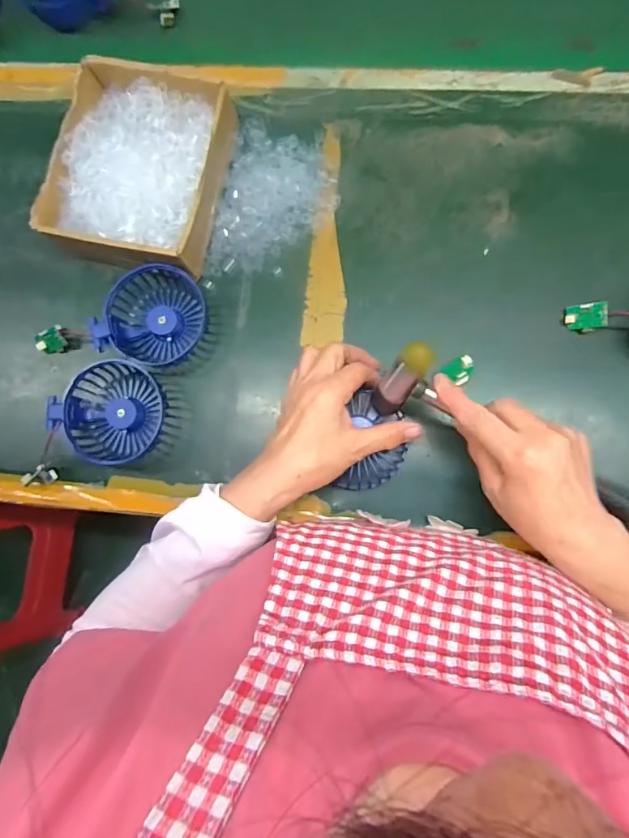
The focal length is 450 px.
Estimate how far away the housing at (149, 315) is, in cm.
42.2
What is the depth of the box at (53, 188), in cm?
42.2
